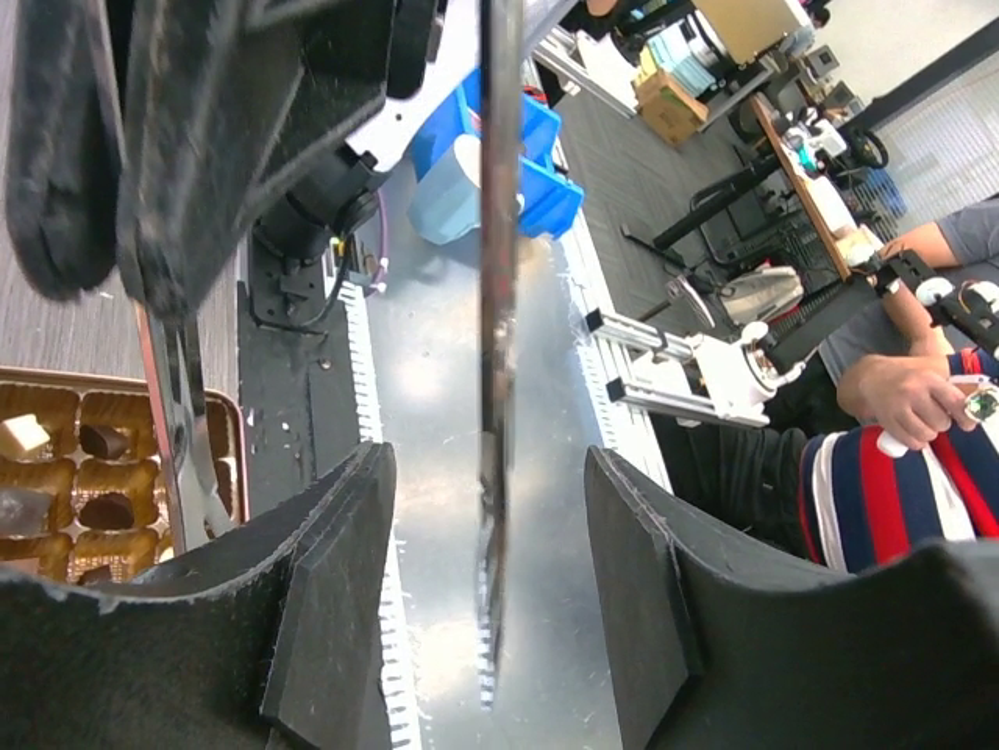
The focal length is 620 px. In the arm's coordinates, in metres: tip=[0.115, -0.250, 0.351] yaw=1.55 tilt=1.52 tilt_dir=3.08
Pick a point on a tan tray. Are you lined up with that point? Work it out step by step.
Tan tray: at (64, 399)
Going straight down, the gripper lands at: (137, 672)
Gap right in the picture ~ -0.093 m
Gap up in the picture ~ 0.131 m
Picture right, in the arm's axes = (cos(yaw), sin(yaw)) = (cos(1.55), sin(1.55)) = (0.021, 1.000)
Picture up, in the arm's axes = (-sin(yaw), cos(yaw)) = (-1.000, 0.021)
Move = gap right * picture right + gap up * picture up = -0.093 * (0.021, 1.000) + 0.131 * (-1.000, 0.021) = (-0.133, -0.090) m
New position = tip + move = (0.115, -0.250) + (-0.133, -0.090) = (-0.018, -0.340) m
Length of the move = sqrt((-0.133)**2 + (-0.090)**2) = 0.161 m
Lined up (within 0.02 m)? 0.161 >= 0.02, so no
